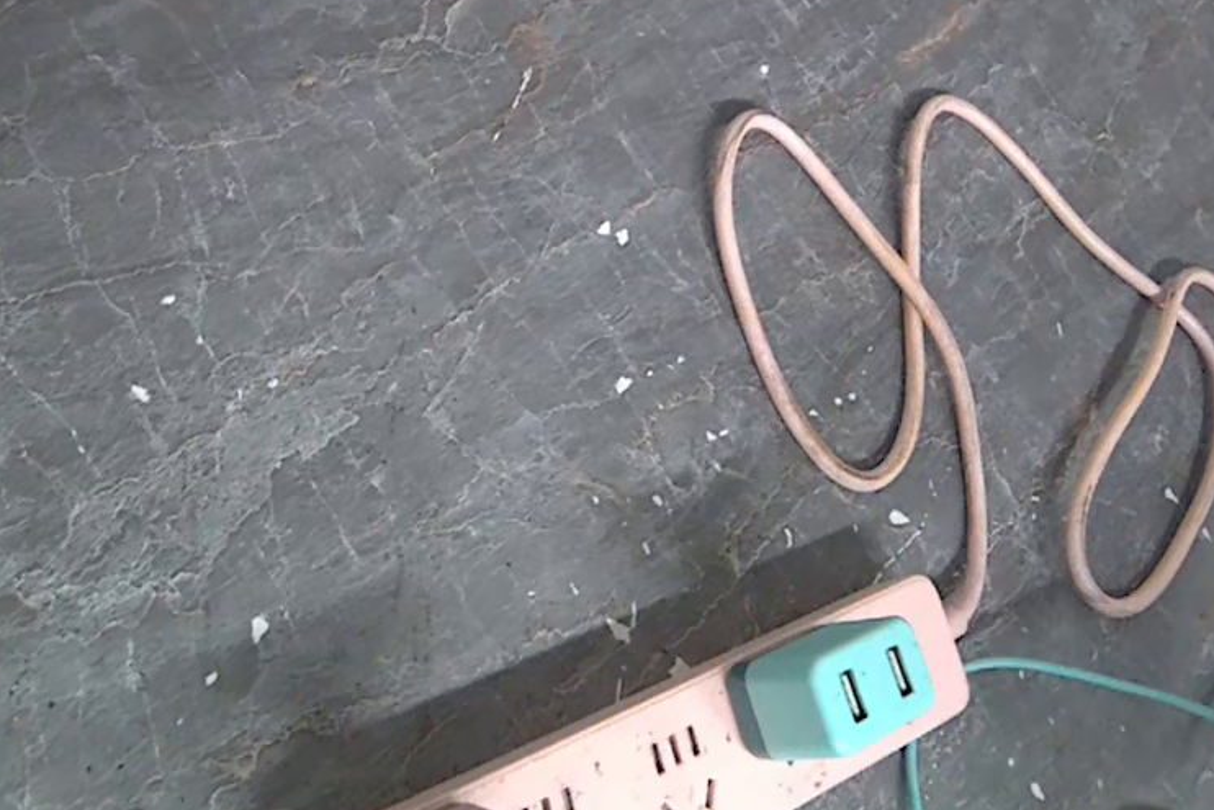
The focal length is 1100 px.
> How long is the teal adapter seen at (828, 691) physically?
0.054 m
> how far away is the teal adapter seen at (828, 691) from the camera in this shot
0.293 m
